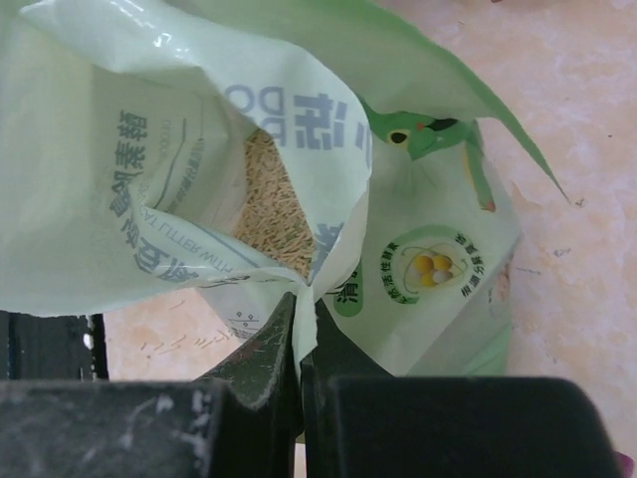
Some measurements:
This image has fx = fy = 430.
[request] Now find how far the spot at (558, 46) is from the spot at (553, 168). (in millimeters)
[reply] 108
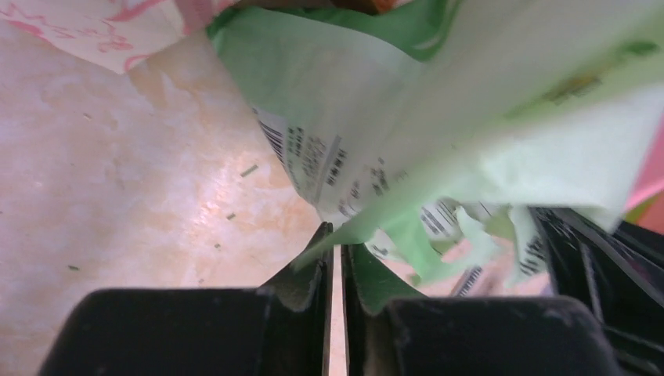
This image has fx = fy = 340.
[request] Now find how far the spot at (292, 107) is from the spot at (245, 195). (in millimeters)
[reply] 118
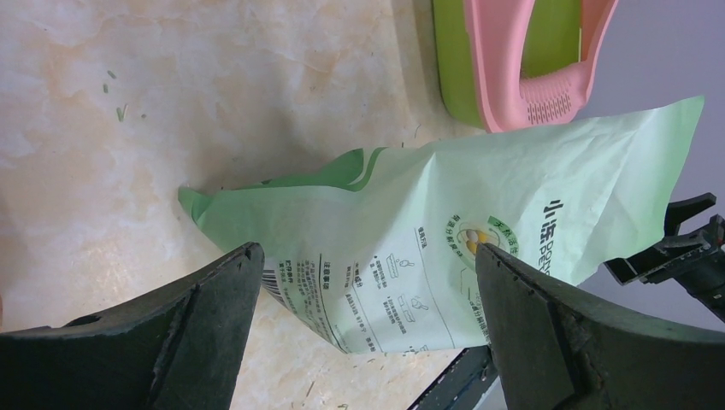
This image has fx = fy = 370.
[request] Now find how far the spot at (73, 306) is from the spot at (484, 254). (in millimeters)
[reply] 268
